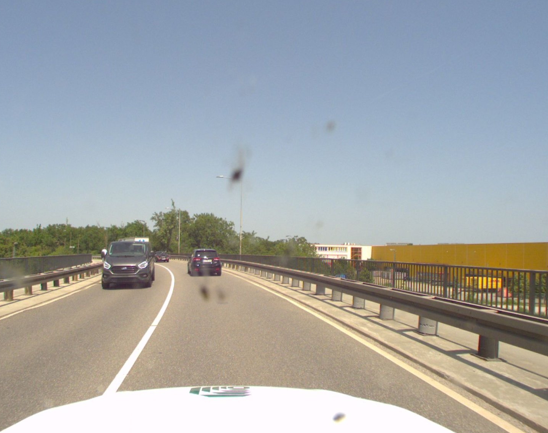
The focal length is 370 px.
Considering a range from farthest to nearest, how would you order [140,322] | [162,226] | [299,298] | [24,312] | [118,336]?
[162,226]
[299,298]
[24,312]
[140,322]
[118,336]

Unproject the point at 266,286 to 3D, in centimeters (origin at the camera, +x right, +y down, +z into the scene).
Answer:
(-40, 280, 1490)

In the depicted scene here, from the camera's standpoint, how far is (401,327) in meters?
6.82

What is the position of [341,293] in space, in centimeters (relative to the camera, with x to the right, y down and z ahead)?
(177, 208, 1032)

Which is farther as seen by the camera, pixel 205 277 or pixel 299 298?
pixel 205 277

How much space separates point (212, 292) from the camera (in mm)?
12687

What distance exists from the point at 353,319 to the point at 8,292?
9390 mm

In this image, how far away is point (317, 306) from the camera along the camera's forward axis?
30.4 feet

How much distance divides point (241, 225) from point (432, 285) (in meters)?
27.3

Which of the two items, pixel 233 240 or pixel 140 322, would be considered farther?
pixel 233 240

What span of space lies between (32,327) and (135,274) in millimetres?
7751

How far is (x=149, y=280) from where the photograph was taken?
15264 mm

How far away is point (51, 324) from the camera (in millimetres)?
7029

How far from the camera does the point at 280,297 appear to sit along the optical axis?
1129 centimetres

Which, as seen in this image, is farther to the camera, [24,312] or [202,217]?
[202,217]

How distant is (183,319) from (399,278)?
7.53 meters

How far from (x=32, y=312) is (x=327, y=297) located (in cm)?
799

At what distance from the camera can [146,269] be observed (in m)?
15.1

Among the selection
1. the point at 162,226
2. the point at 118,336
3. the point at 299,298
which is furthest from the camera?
the point at 162,226

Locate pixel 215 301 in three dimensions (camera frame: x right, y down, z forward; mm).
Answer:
(-1749, 2446, 10446)

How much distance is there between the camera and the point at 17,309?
8558 millimetres

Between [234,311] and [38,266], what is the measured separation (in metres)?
15.0

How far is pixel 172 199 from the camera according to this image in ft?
230
